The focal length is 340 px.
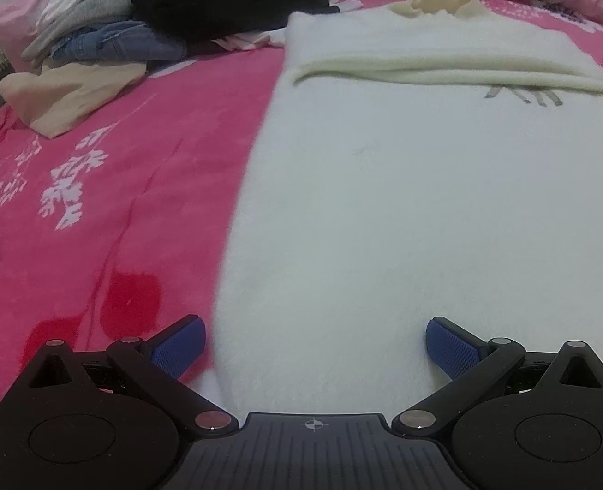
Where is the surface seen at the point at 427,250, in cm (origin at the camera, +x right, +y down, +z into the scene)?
(6.3, 0.3, 16.5)

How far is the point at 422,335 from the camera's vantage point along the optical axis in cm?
13.8

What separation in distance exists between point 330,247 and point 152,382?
0.117 m

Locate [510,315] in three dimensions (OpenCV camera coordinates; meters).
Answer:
(0.095, 0.033, 0.135)

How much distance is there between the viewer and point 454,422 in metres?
0.062

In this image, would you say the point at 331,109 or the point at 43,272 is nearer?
the point at 43,272

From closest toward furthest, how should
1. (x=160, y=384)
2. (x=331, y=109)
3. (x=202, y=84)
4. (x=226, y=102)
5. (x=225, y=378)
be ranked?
1. (x=160, y=384)
2. (x=225, y=378)
3. (x=331, y=109)
4. (x=226, y=102)
5. (x=202, y=84)

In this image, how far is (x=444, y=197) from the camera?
0.610 ft

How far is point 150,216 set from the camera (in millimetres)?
216

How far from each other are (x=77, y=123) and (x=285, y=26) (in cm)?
30.9

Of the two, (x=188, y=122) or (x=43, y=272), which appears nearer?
(x=43, y=272)

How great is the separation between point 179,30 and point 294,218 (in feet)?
1.268

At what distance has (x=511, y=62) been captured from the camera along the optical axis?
26.7cm

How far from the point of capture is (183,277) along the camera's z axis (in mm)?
182

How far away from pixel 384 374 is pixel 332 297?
4.3cm

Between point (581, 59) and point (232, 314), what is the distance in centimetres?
47.8

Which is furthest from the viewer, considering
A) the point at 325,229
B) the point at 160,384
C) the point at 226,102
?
the point at 226,102

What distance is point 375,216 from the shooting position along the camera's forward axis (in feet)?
0.602

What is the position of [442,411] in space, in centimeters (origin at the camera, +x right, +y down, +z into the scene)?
(3.0, 3.6, 6.3)

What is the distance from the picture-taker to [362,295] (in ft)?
0.507

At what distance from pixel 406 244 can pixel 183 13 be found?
0.438m

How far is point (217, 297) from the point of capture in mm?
161

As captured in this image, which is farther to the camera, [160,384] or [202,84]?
[202,84]
